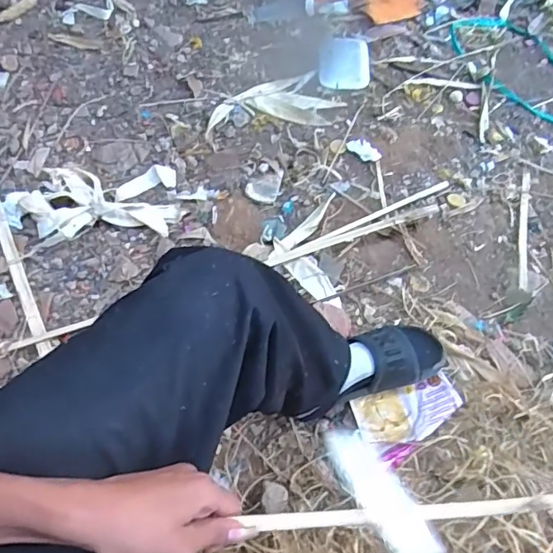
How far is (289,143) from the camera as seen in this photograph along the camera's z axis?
1143 millimetres

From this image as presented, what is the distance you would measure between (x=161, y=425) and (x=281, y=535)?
16.89 inches

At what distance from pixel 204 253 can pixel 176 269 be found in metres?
0.027

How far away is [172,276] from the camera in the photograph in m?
0.414

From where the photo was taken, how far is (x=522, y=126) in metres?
1.160

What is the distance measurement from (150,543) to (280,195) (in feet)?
2.660

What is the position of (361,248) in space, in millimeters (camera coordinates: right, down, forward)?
(170, -55, 1009)

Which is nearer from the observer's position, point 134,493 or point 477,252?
point 134,493

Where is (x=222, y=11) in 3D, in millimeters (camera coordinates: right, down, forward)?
(-145, -710, 1362)

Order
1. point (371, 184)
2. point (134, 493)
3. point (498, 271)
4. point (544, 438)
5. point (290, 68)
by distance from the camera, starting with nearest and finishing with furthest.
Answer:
1. point (134, 493)
2. point (544, 438)
3. point (498, 271)
4. point (371, 184)
5. point (290, 68)

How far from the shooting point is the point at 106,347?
39.2 cm

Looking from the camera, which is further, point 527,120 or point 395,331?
point 527,120

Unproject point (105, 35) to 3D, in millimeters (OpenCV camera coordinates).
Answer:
(-446, -627, 1321)

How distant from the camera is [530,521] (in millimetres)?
719

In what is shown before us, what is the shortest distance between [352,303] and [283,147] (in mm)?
408

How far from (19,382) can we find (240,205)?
701 mm

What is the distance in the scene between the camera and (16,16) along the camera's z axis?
4.355ft

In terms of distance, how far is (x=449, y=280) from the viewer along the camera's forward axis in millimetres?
976

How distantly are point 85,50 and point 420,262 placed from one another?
0.988m

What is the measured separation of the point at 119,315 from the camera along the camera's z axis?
406 mm

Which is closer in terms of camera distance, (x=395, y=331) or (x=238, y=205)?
(x=395, y=331)

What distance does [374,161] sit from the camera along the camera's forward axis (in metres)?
1.101

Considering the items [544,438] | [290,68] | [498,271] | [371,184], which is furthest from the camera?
[290,68]
